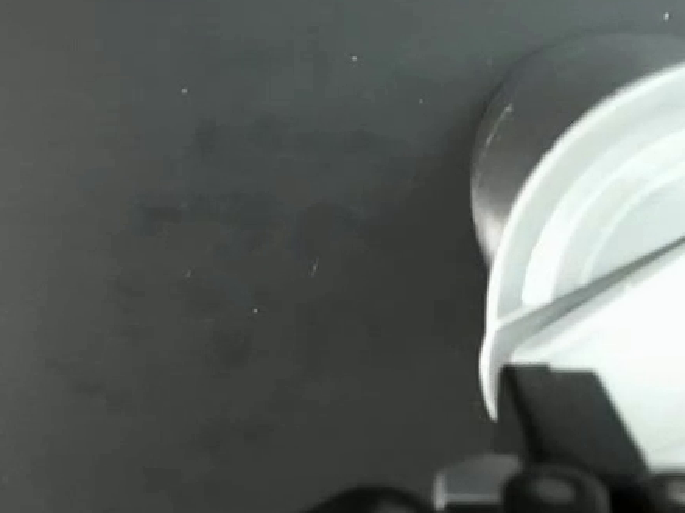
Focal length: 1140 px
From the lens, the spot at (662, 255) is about 0.186 m away.
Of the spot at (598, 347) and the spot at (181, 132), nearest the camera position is the spot at (598, 347).
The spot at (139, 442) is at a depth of 0.469 m.
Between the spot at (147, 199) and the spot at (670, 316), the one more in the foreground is the spot at (670, 316).
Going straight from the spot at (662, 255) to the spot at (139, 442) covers 0.323 m.
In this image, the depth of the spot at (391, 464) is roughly 0.457 m.
